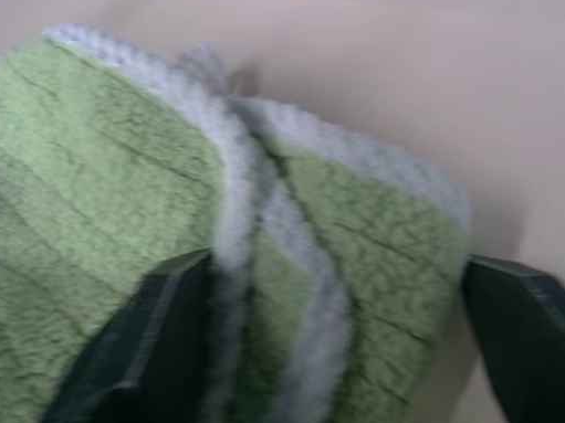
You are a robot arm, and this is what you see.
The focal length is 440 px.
Question: From this vantage point, how far off is the point at (97, 172)? In cm, please.
Answer: 10.9 cm.

Question: is the point at (8, 400) closer than 18 cm to the camera
Return a boolean.
Answer: True

Question: What's the straight distance from the point at (25, 164) over to the point at (8, 400)? In cm, please.
Answer: 6.0 cm.

Question: I want to know how far the point at (24, 391) is from the camera. In cm, please.
Answer: 9.1 cm.

Question: The point at (103, 90): less than 23 cm from camera? Return a boolean.
Answer: True

Question: Need depth of the point at (460, 323) from the camera. In cm, please.
Answer: 9.2 cm.

